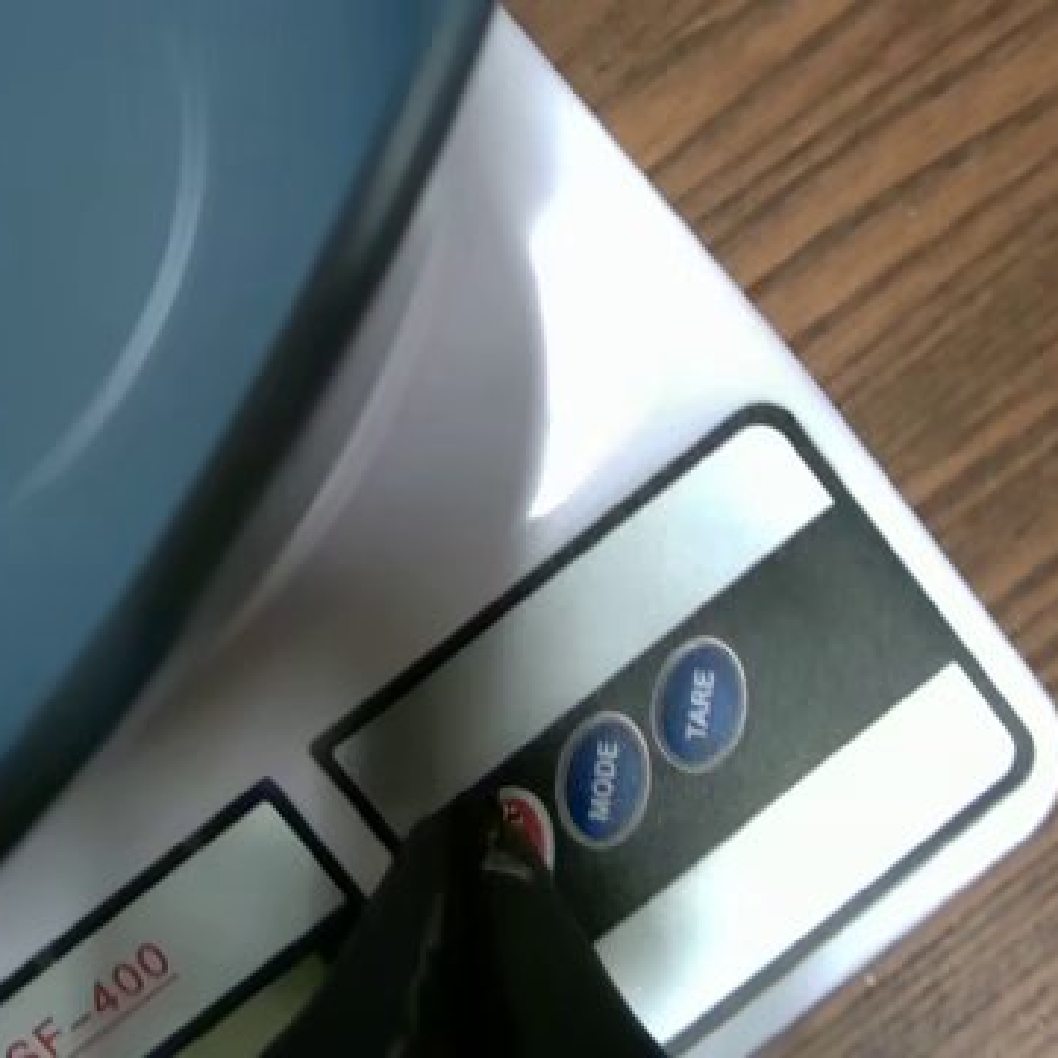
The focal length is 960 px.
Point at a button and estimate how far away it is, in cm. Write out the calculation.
Position in the image: (606, 750)
Opposite edges: (603, 712), (603, 847)
Apparent span = 847 - 712 = 135 px
True span ≈ 1.6 cm
Distance from the camera = focal length · true span / apparent span = 960 · 1.6 / 135 = 11.4 cm
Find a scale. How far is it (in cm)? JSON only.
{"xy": [586, 601], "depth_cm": 11.1}
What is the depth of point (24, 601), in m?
0.116
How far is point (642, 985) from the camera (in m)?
0.112
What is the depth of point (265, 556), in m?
0.112
